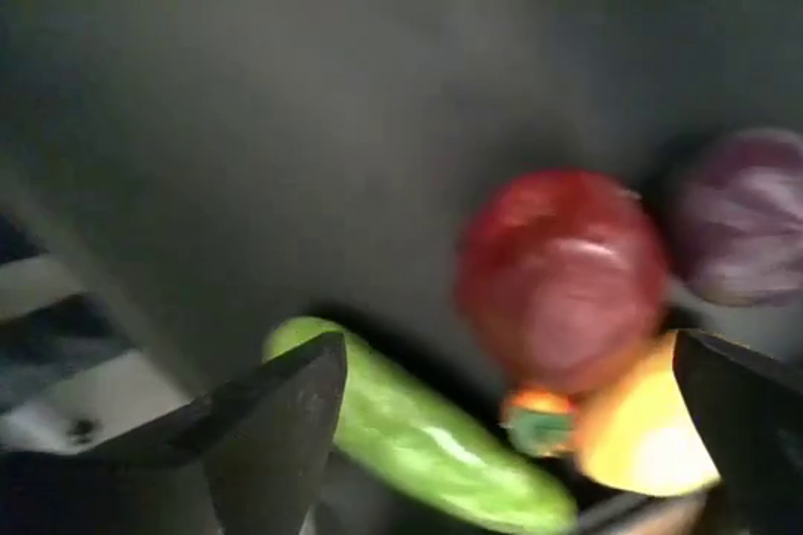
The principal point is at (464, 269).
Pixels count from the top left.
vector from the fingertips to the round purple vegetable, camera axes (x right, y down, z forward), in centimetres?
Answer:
[9.3, -4.3, 6.1]
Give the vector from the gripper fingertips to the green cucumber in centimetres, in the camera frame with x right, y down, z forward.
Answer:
[-4.2, 5.6, 11.3]
